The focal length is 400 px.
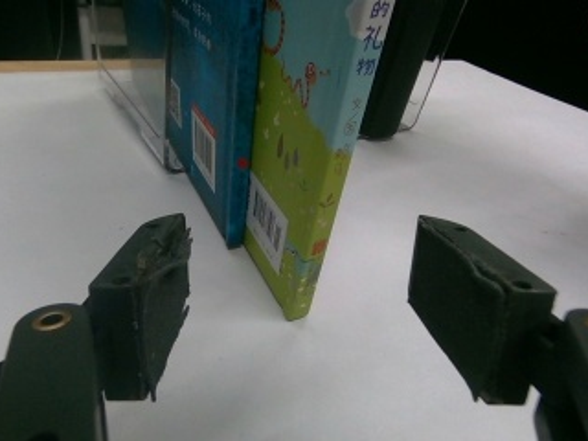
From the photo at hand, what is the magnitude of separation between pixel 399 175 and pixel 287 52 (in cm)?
21.2

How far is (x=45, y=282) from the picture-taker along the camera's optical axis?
0.174 m

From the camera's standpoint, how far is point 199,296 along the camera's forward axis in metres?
0.191

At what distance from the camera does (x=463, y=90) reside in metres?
0.545

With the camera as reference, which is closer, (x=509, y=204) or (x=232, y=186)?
(x=232, y=186)

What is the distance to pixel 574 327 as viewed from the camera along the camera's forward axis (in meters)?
0.066

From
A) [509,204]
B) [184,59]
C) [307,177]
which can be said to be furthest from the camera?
[509,204]

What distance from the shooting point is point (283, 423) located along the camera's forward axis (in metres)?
0.152

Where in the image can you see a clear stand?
(138,111)

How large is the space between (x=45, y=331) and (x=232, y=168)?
0.135 metres

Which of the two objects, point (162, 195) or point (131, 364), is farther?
point (162, 195)

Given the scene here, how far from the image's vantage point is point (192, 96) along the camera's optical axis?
214 mm

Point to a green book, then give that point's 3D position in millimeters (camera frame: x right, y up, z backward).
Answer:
(304, 138), at (3, 29, -142)

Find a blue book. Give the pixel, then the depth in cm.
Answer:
(210, 111), 19.6 cm

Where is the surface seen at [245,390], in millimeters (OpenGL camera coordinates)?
(-20, -68, -159)

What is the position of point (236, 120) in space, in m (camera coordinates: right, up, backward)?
(-0.026, 0.044, -0.173)

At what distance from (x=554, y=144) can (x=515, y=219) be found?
0.189 m

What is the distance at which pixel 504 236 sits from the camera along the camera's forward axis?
287 millimetres

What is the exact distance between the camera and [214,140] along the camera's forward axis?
0.657ft

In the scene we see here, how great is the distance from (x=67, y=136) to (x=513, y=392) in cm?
30.5
